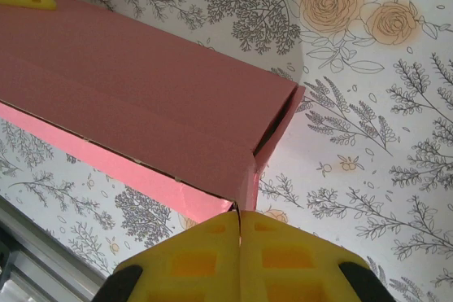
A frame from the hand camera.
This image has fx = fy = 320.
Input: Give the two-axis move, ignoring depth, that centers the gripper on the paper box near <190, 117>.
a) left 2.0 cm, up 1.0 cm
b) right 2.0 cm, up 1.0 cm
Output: a) left 2.0 cm, up 1.0 cm
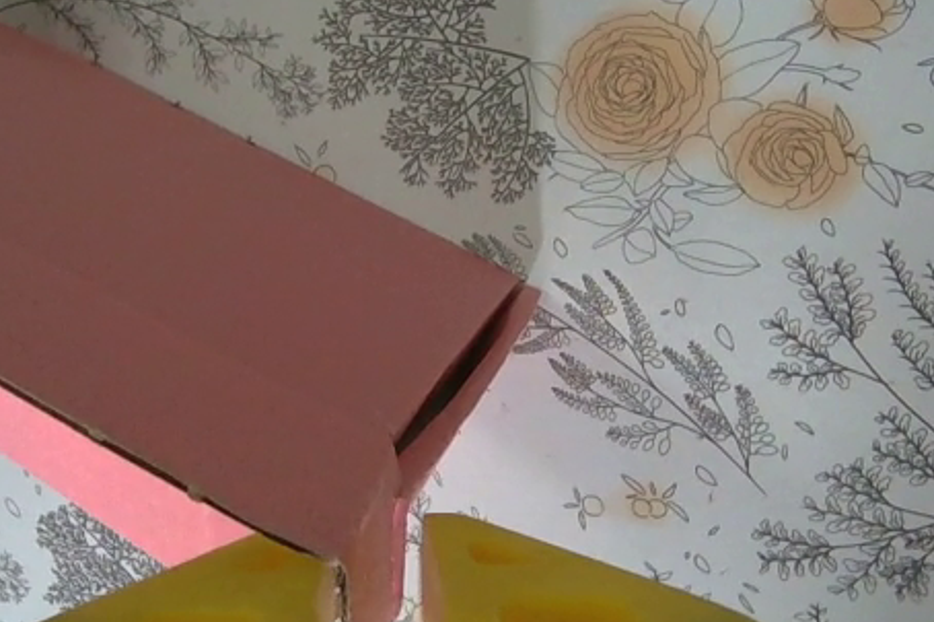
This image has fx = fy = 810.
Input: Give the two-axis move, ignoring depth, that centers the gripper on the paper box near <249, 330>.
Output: left 1.9 cm, up 0.9 cm
